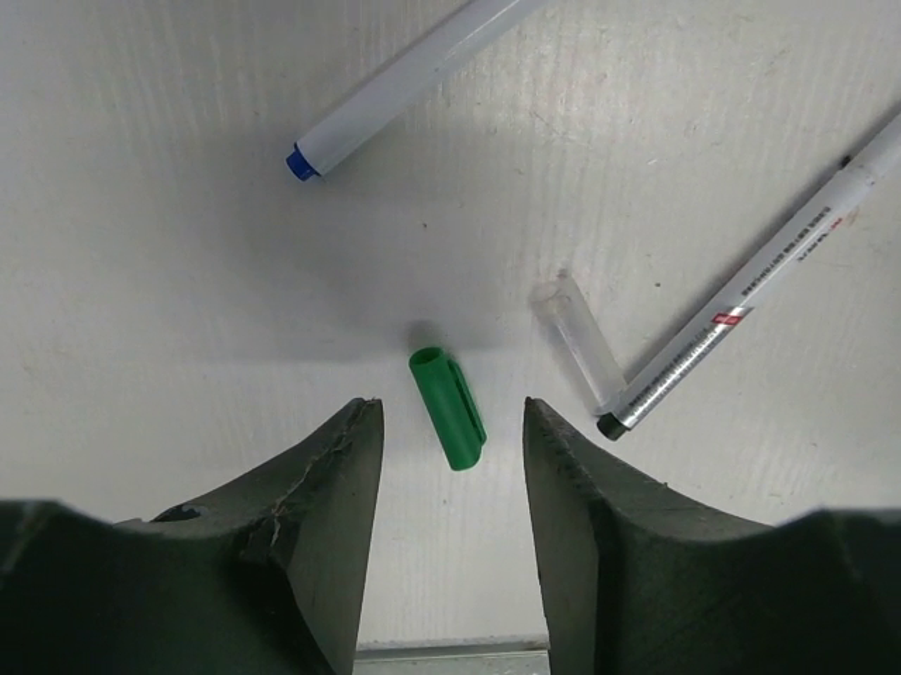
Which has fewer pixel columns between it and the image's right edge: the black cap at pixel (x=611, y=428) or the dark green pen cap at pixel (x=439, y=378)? the black cap
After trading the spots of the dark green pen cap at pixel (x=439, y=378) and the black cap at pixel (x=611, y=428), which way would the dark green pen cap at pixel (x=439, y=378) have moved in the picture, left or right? right
